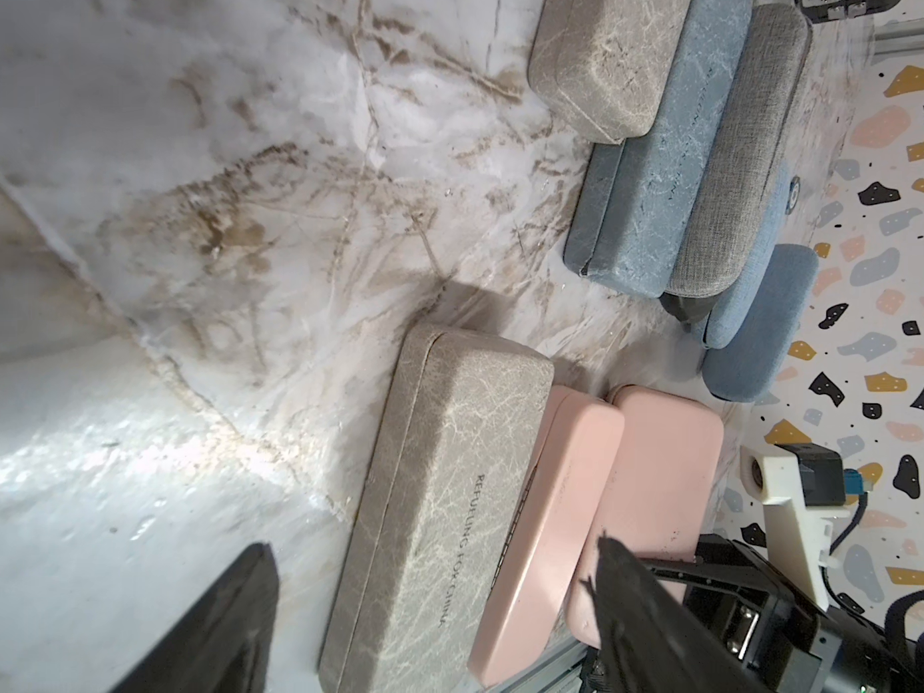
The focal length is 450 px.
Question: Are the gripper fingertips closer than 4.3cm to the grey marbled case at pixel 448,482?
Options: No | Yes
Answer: No

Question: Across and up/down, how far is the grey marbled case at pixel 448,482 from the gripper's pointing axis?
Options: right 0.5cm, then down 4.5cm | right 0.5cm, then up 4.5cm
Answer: right 0.5cm, then down 4.5cm

